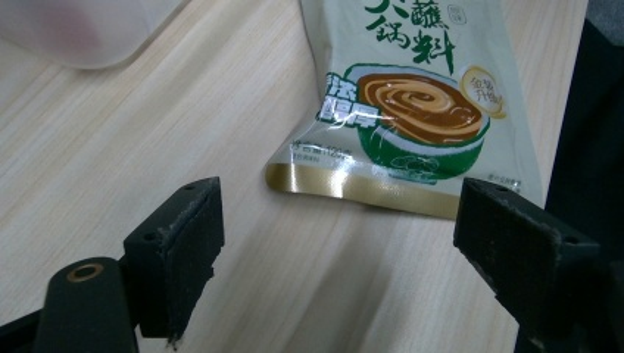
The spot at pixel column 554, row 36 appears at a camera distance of 8 inches.
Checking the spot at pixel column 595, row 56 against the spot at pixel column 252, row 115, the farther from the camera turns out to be the spot at pixel column 595, row 56.
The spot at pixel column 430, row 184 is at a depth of 5 inches.
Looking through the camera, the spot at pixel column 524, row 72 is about 7 inches away.
